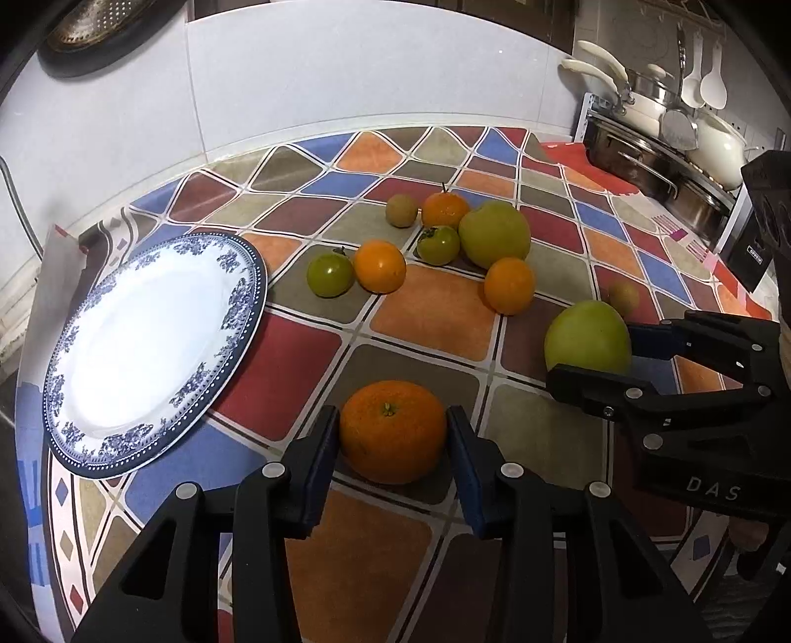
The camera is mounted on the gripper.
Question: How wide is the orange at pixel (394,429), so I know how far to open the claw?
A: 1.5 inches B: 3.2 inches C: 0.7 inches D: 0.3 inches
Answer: A

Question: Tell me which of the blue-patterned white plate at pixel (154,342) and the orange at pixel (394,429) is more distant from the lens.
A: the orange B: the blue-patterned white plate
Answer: B

